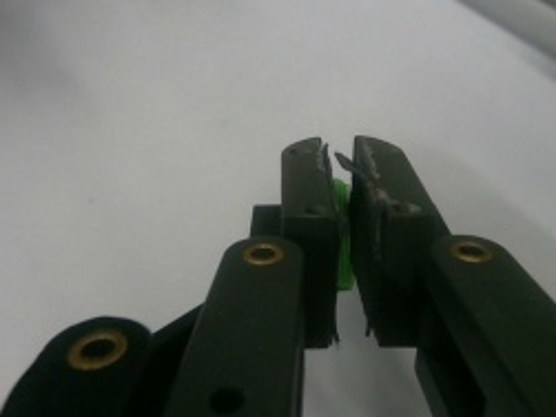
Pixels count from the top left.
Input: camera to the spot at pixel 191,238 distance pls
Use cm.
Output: Roughly 14.2 centimetres.
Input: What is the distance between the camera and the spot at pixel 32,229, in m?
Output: Roughly 0.164 metres.
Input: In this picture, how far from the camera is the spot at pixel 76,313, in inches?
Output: Roughly 5.6 inches.
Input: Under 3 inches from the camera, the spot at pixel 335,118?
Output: No.
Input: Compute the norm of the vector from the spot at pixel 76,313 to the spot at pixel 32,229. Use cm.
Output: Roughly 3.9 centimetres.
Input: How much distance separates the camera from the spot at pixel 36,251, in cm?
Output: Roughly 15.9 centimetres.
